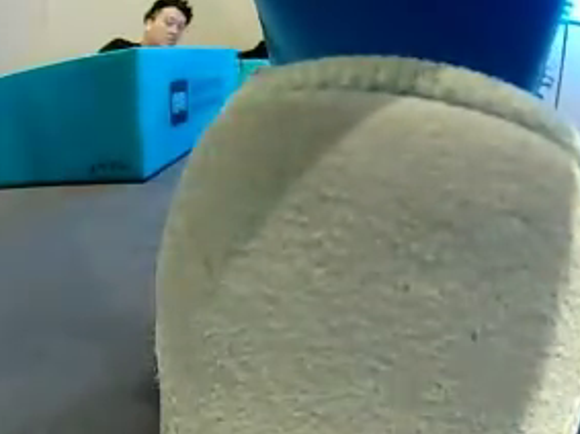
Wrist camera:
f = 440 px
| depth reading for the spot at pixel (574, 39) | 173.2 cm |
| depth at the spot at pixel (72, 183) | 45.7 cm |
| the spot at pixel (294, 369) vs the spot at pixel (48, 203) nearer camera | The spot at pixel (294, 369) |
